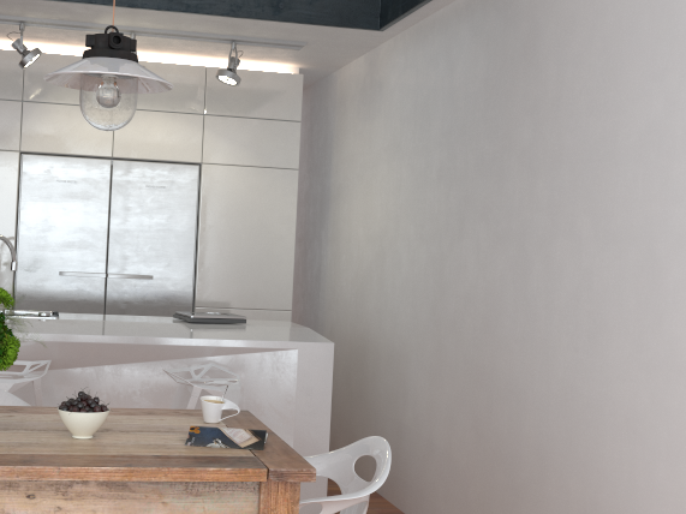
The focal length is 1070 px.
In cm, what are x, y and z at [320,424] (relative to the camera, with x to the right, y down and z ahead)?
(-11, 78, 497)

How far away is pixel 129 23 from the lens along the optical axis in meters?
5.81

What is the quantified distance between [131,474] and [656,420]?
5.34 ft

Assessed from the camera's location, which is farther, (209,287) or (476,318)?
(209,287)

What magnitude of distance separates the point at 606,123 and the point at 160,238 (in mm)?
3637

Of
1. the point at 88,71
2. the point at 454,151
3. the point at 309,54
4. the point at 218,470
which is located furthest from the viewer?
the point at 309,54

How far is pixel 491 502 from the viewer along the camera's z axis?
4.41m

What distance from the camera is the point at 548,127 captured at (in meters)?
4.08

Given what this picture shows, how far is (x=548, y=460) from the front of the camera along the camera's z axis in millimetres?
3953

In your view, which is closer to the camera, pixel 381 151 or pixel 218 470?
pixel 218 470

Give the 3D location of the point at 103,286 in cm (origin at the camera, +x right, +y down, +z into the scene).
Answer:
(-149, 18, 657)

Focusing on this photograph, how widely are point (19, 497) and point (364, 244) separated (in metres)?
3.89

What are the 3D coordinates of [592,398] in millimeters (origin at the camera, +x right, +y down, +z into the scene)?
(837, 475, 3669)

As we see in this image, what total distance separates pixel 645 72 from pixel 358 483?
1.58 m

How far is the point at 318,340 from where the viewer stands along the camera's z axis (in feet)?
16.5

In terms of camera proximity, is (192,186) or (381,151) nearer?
(381,151)

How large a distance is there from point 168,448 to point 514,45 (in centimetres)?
238

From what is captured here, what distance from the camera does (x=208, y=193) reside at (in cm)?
673

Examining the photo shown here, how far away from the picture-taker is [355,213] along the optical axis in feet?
21.4

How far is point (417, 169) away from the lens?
5.47 m

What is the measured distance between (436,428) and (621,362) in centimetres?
167

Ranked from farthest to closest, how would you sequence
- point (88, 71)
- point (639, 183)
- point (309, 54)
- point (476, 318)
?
point (309, 54) → point (476, 318) → point (639, 183) → point (88, 71)

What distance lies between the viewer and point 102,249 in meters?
6.57
